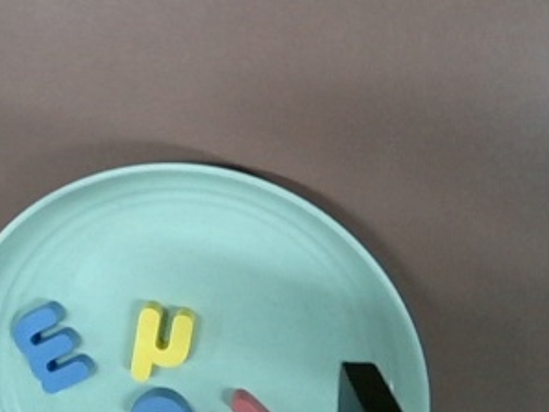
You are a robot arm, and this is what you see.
[request] Trading the positions of the yellow hooked letter seen at (161, 350) and the blue E-like letter seen at (52, 346), which of them, the yellow hooked letter seen at (161, 350) or the blue E-like letter seen at (52, 346), moves to the left?
[reply] the yellow hooked letter
[request] If I poke the right side of the blue E-like letter seen at (52, 346), as seen in the image, does it move closer to the yellow hooked letter seen at (161, 350)?
[reply] no
